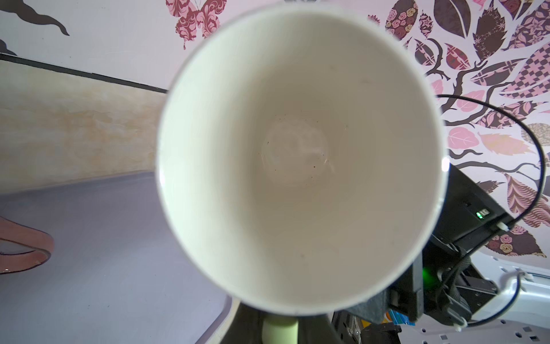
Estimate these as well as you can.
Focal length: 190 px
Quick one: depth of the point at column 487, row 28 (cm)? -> 47.9 cm
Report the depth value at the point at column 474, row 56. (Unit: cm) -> 49.5 cm
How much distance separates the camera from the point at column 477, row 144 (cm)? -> 51.0 cm
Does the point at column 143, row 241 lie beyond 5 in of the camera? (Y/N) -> Y
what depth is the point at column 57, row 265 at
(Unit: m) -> 0.215 m
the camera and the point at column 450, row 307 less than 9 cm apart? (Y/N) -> N
